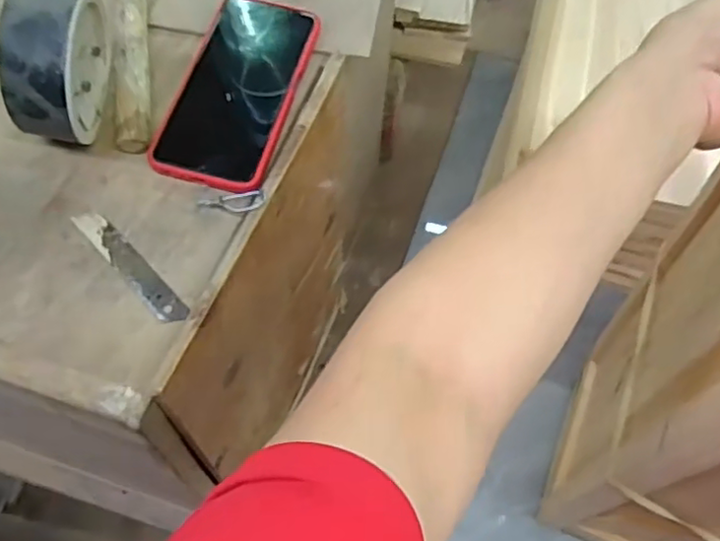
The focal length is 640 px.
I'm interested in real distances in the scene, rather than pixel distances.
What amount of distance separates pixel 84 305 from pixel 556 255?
0.28 meters

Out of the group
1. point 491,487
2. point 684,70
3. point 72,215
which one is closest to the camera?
point 684,70

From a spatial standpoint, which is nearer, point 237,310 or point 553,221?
point 553,221

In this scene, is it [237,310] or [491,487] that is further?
[491,487]

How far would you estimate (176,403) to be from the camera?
0.38 m

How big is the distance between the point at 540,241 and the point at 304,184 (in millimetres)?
244

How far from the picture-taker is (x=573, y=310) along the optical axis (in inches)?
12.06

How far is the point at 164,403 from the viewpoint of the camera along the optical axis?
368mm

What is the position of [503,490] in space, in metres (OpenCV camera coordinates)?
(0.159, 0.244, 0.683)

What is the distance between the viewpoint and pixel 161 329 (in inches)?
15.19

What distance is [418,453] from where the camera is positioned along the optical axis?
23.2 centimetres

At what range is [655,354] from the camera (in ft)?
1.64

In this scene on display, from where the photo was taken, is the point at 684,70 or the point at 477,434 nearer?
the point at 477,434

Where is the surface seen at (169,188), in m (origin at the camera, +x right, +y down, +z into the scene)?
(-0.126, -0.053, 0.431)

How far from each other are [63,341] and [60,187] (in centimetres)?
11.0

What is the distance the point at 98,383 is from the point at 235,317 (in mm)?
103

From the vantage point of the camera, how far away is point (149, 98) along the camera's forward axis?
1.497ft

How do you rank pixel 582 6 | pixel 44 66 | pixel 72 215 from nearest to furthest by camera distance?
pixel 44 66, pixel 72 215, pixel 582 6

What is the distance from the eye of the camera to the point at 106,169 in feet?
1.44

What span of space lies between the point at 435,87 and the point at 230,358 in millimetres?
662

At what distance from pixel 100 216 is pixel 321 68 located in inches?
7.62

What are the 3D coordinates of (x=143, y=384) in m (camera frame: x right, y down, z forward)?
(-0.126, 0.068, 0.370)

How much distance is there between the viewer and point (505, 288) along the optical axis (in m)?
0.28
